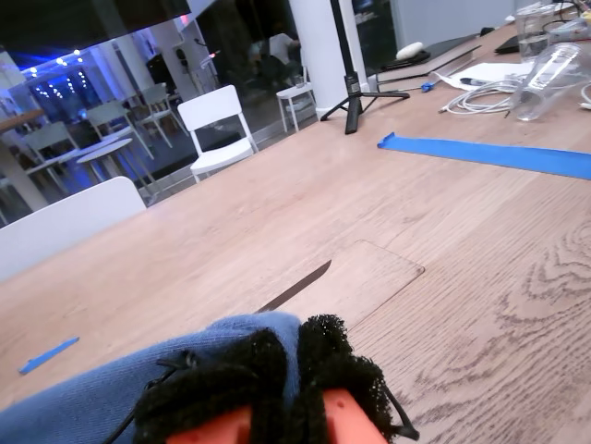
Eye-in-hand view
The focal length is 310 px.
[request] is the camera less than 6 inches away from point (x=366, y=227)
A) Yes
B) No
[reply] B)
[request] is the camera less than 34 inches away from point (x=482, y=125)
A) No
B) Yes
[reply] B)
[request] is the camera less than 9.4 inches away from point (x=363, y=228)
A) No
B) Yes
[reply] A)
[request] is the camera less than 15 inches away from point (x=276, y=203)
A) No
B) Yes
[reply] A)
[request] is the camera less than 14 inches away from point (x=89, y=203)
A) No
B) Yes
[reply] A)
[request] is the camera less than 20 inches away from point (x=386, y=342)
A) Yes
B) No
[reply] A)
